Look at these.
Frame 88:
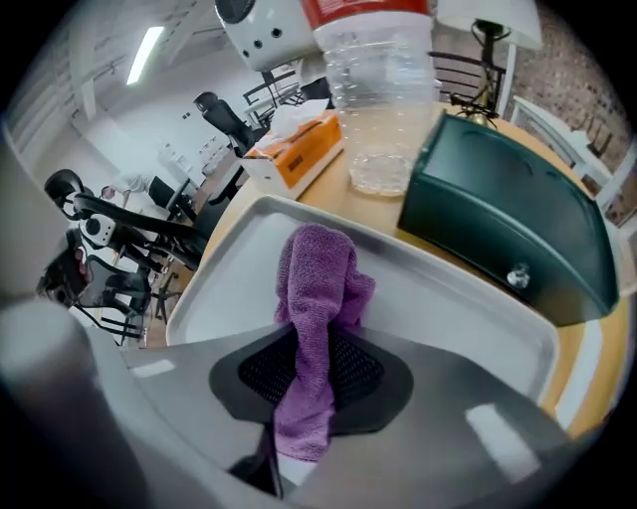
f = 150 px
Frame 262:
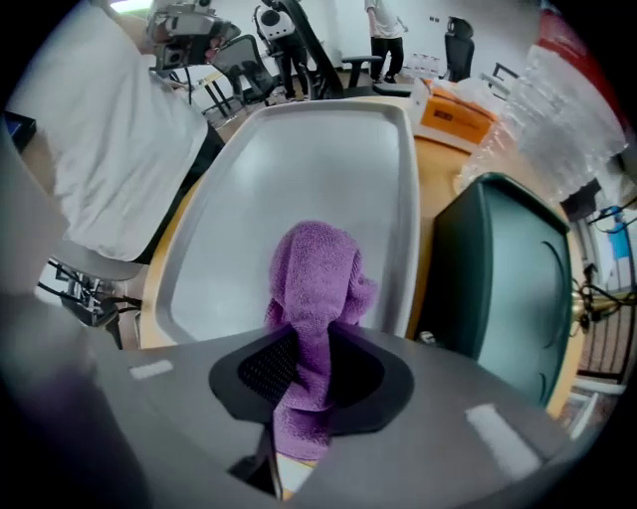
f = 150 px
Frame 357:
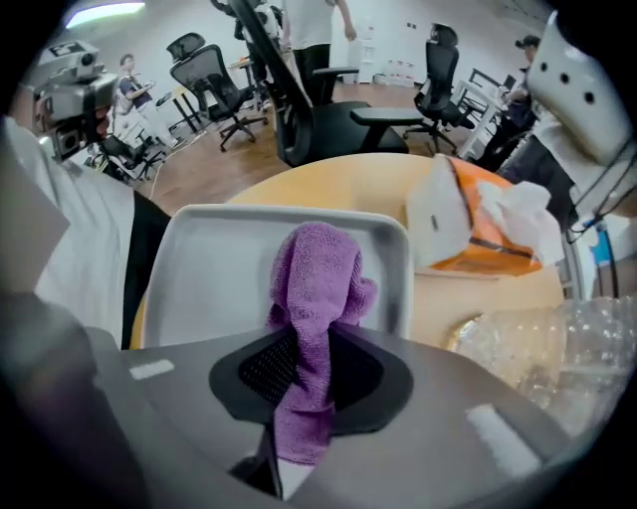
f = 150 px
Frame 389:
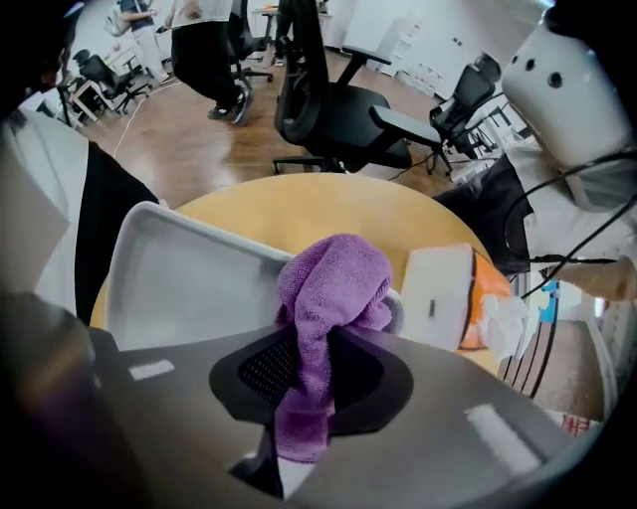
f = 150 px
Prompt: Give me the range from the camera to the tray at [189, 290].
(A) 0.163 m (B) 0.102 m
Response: (B)

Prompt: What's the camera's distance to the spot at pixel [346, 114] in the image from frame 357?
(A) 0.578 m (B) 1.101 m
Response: (A)

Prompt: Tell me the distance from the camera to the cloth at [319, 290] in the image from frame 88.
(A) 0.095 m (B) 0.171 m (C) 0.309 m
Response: (A)

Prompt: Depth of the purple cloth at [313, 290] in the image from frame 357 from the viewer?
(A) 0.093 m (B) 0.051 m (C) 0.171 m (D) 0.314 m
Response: (A)

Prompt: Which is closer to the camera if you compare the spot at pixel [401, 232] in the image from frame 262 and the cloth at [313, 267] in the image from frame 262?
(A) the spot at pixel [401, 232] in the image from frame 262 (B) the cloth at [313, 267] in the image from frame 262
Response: (B)

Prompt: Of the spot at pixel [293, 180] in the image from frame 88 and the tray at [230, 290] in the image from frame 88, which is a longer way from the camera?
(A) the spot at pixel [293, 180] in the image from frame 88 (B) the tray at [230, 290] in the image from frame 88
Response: (A)

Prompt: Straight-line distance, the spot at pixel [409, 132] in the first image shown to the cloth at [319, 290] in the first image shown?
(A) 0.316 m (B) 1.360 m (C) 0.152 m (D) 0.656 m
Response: (C)

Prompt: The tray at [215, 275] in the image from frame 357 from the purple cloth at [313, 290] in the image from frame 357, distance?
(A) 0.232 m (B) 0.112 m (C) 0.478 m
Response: (B)

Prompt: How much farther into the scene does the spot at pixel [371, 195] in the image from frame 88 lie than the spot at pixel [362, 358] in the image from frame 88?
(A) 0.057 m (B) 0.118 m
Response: (B)

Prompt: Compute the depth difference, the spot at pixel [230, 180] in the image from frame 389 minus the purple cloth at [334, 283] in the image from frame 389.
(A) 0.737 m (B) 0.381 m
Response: (A)

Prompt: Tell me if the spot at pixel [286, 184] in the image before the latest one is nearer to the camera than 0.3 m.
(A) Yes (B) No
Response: (A)

